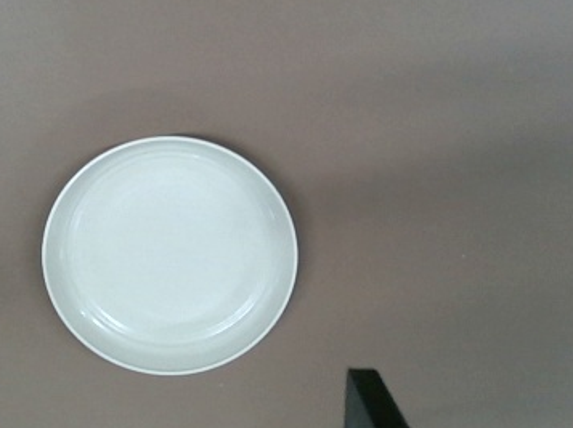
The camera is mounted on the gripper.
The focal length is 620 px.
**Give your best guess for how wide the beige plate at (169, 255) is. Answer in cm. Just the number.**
19.9

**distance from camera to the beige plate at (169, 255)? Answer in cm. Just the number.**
50.4

